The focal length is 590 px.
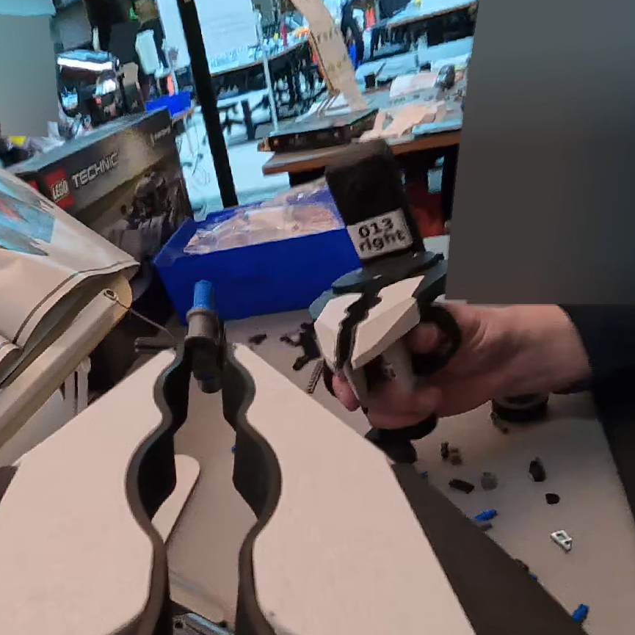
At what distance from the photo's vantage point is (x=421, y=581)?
0.07 meters

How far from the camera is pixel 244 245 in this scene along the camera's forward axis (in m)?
0.76

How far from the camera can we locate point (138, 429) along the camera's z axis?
0.10 m

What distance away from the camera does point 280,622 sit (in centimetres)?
6.5

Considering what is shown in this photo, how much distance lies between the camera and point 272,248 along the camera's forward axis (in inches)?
30.00

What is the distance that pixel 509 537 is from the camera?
41.1 centimetres

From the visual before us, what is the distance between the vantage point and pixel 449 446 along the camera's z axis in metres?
0.51

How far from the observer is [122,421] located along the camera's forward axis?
0.323 feet

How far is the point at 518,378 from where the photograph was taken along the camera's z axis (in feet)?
1.56
